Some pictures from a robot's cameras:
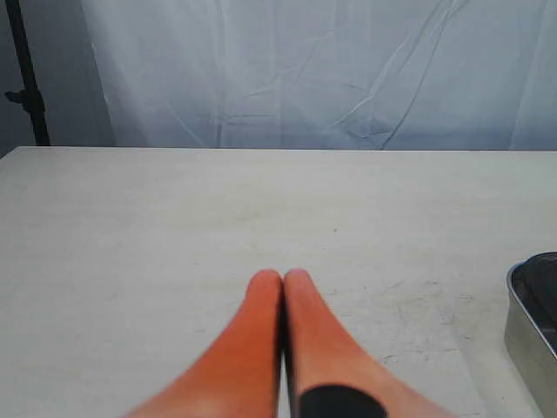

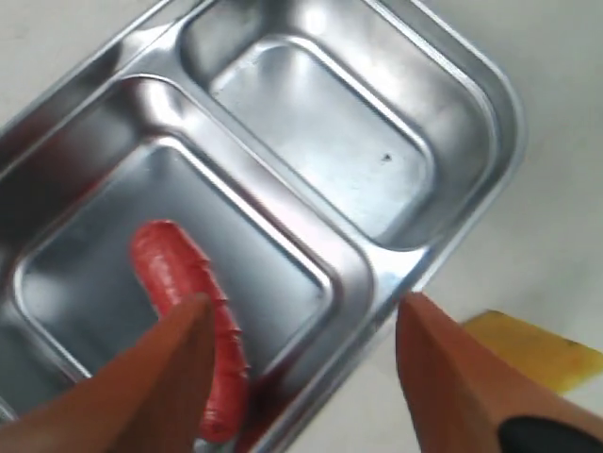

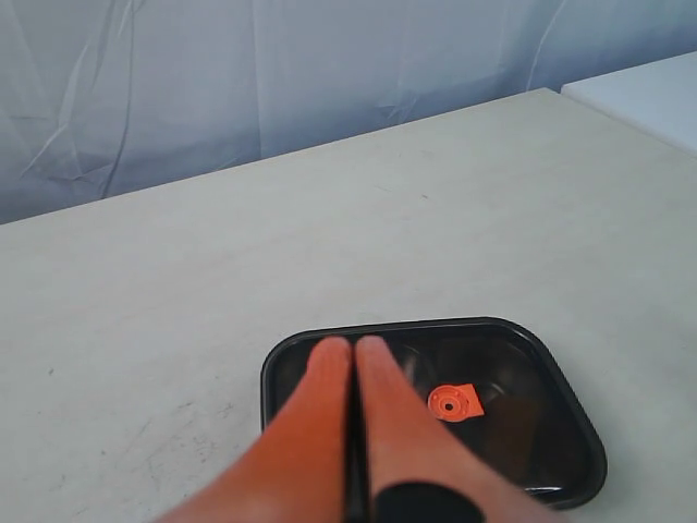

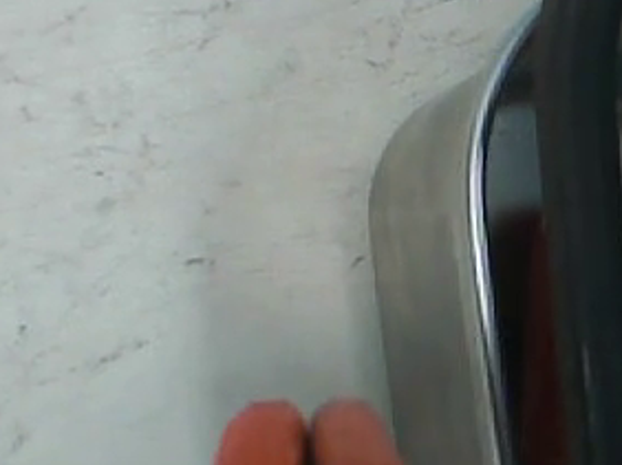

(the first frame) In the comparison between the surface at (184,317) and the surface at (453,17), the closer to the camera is the surface at (184,317).
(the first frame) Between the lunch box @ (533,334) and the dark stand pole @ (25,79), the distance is 29.3 in.
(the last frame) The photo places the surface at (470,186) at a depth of 6.2 in.
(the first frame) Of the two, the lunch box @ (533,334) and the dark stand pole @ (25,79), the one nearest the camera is the lunch box.
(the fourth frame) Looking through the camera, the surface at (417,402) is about 7.8 in away.
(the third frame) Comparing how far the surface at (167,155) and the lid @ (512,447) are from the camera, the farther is the surface at (167,155).
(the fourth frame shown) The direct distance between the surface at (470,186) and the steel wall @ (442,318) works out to 1.1 in.
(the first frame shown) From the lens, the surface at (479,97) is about 28.2 in away.
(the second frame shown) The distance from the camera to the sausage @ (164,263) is 7.9 in.
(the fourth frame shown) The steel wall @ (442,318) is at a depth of 7.0 in.
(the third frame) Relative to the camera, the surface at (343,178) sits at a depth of 28.7 in.
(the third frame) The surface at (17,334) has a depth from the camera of 19.1 in.
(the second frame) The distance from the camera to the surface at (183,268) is 7.9 in.
